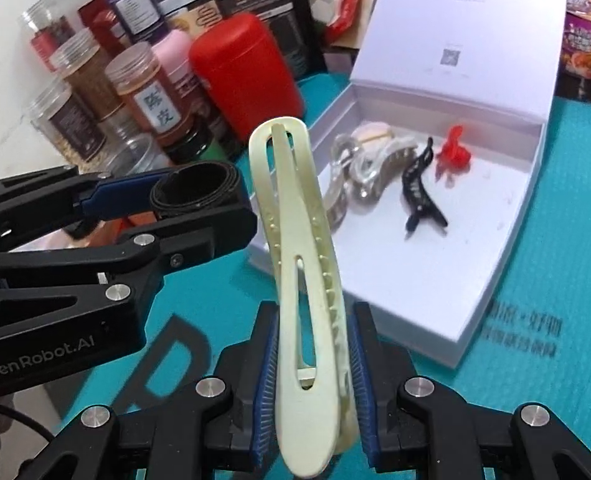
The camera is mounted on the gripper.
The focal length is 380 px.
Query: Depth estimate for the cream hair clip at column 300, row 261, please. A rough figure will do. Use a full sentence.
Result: Relative to the camera, the cream hair clip at column 300, row 261 sits at a depth of 0.12m.
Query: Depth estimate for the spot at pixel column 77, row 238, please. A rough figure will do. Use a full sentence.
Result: Relative to the camera, the spot at pixel column 77, row 238 sits at a depth of 0.38m.
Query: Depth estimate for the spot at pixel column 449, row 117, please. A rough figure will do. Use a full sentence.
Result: Relative to the camera, the spot at pixel column 449, row 117 sits at a depth of 0.35m.
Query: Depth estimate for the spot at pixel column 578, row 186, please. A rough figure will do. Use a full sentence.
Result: Relative to the camera, the spot at pixel column 578, row 186 sits at a depth of 0.29m.
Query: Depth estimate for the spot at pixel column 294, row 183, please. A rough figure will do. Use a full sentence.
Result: Relative to the camera, the spot at pixel column 294, row 183 sits at a depth of 0.12m.
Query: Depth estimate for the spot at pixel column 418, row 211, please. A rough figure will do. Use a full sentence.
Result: Relative to the camera, the spot at pixel column 418, row 211 sits at a depth of 0.33m.
